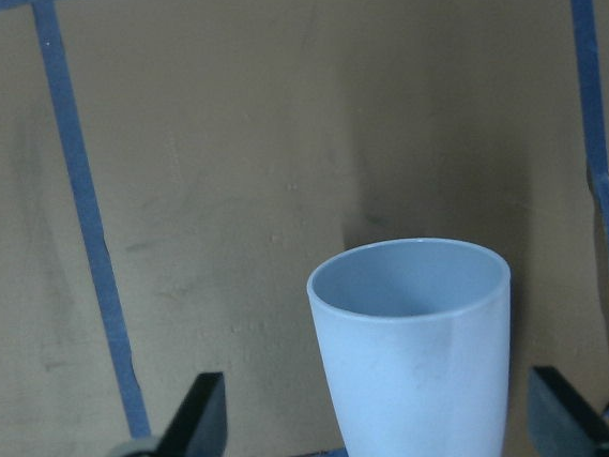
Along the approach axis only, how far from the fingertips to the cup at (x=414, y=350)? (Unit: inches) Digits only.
0.3

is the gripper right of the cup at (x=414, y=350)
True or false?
False.

